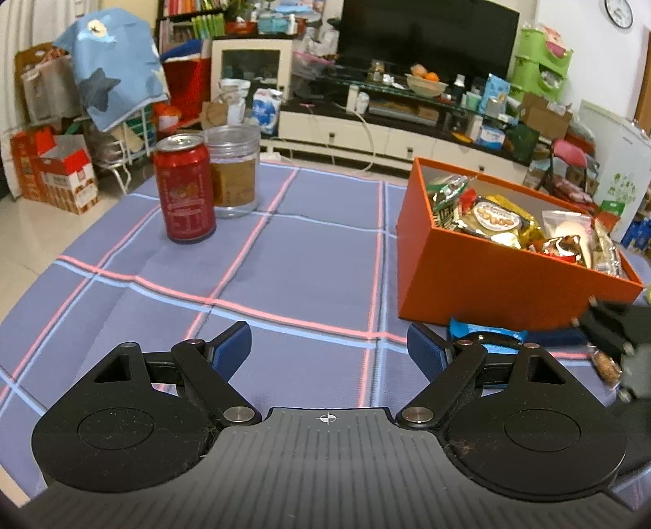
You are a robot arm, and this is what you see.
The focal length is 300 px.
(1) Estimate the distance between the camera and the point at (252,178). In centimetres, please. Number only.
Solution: 36.5
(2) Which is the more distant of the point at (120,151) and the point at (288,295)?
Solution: point at (120,151)
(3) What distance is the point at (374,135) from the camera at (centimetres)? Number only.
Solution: 143.8
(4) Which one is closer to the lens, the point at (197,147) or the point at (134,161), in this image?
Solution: point at (197,147)
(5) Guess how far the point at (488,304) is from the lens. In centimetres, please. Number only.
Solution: 24.8
